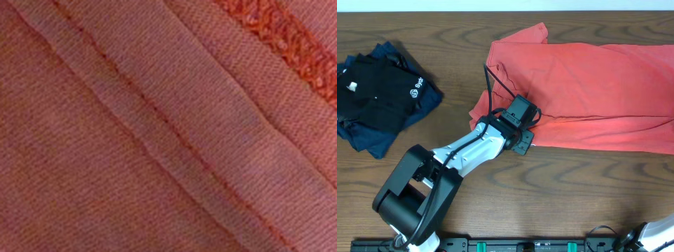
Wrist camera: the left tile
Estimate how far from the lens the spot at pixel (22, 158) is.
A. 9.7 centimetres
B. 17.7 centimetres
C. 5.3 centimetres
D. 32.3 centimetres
A
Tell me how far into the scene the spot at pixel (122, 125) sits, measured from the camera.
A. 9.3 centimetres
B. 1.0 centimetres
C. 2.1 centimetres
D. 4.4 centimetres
A
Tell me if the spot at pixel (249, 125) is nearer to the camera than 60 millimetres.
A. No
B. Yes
A
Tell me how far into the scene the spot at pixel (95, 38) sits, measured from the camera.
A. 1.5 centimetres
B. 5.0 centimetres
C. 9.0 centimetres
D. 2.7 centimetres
C
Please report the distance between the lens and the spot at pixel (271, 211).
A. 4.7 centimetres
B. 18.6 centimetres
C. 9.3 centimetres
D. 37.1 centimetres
C
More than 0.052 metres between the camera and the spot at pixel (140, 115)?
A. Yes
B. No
A
